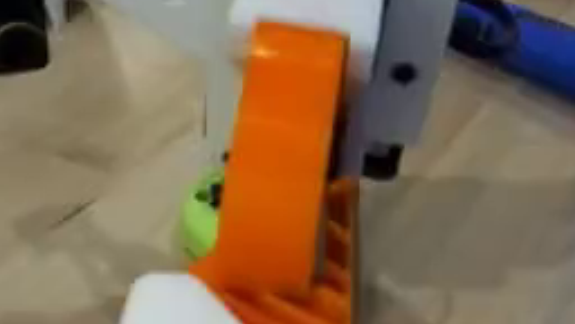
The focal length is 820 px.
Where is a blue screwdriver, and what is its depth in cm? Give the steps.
Pixel: (537, 48)
Opposite edges: (545, 86), (570, 28)
Size in pixels = sqrt((570 - 545)^2 + (86 - 28)^2) = 63 px
Physical size ≈ 4.3 cm
Distance = focal length * physical size / size in pixels = 820 * 4.3 / 63 = 56.0 cm
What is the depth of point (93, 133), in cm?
49.4
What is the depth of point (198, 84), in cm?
55.2
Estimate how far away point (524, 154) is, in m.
0.522
